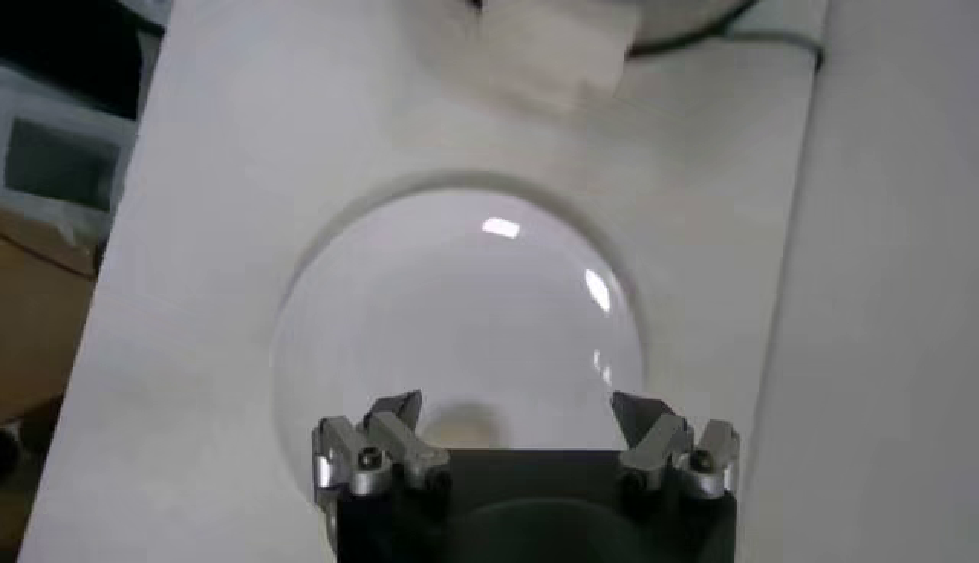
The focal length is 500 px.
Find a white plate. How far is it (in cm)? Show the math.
Location: (461, 302)
Endpoints: (273, 349), (629, 306)
Apparent size = √((629 − 273)² + (349 − 306)²) = 359 px
True size ≈ 30.1 cm
Distance = focal length × true size ÷ apparent size = 500 × 30.1 ÷ 359 = 41.9 cm
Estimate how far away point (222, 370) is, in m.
0.405
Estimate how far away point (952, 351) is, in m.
0.391
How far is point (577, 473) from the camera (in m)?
0.153
